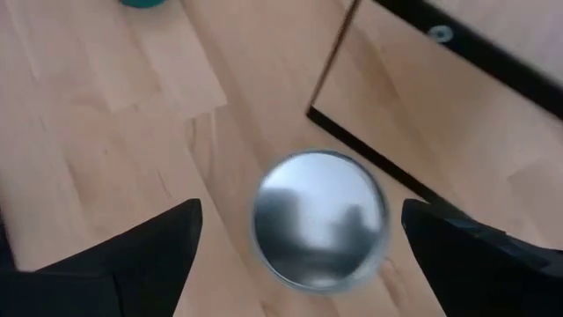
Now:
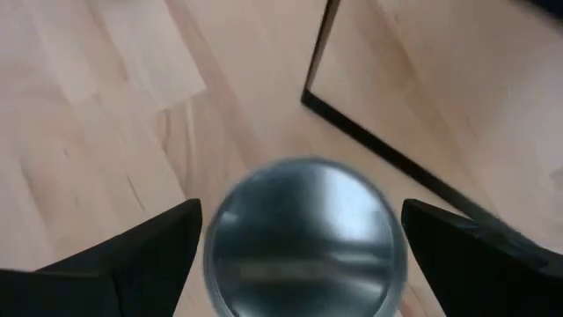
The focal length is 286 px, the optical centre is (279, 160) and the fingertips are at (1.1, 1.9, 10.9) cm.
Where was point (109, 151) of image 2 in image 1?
[143, 151]
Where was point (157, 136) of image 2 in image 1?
[184, 140]
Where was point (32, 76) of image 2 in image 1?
[80, 87]
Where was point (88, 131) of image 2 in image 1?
[126, 134]
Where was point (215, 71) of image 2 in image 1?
[236, 89]
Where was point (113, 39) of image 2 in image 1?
[150, 59]
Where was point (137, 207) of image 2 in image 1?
[164, 196]
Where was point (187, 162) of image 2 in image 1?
[210, 161]
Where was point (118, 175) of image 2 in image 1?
[149, 171]
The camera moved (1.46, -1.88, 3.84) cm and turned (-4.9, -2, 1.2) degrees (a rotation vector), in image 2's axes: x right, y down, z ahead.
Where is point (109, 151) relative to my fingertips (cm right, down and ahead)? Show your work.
In image 1: (143, 151)
Lens distortion: small
Corrected for the turn = (143, 151) rotated by (4.9, 2, -1.2) degrees = (154, 129)
Shift in x = 154 - 109 = 45 px
Pixels from centre = 154 - 279 = -125 px
Depth = (focal length × move right - pixels from centre × move ahead) / shift = (286 × 1.46 - (-125) × 3.84) / 45 = (417.56 - (-480)) / 45 = 897.56 / 45 = 19.9 cm
Right of the camera = (x - centre x) × depth / focal length = (109 - 279) × 19.9 / 286 = -11.8 cm
Down from the camera = (y - centre y) × depth / focal length = (151 - 160) × 19.9 / 286 = -0.6 cm
From the fingertips = (right, down, depth) - fingertips = (-11.8, -0.6, 19.9) - (1.1, 1.9, 10.9) = (-12.9, -2.5, 9.0) cm
If I closed now, would that point be between the fingertips? no
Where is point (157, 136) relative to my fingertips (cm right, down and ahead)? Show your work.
In image 1: (184, 140)
Lens distortion: small
Corrected for the turn = (184, 140) rotated by (4.9, 2, -1.2) degrees = (193, 117)
Shift in x = 193 - 157 = 36 px
Pixels from centre = 193 - 279 = -86 px
Depth = (focal length × move right - pixels from centre × move ahead) / shift = (286 × 1.46 - (-86) × 3.84) / 36 = (417.56 - (-330.24)) / 36 = 747.8 / 36 = 20.8 cm
Right of the camera = (x - centre x) × depth / focal length = (157 - 279) × 20.8 / 286 = -8.9 cm
Down from the camera = (y - centre y) × depth / focal length = (136 - 160) × 20.8 / 286 = -1.7 cm
From the fingertips = (right, down, depth) - fingertips = (-8.9, -1.7, 20.8) - (1.1, 1.9, 10.9) = (-10.0, -3.6, 9.9) cm
If I closed now, would that point be between the fingertips? no
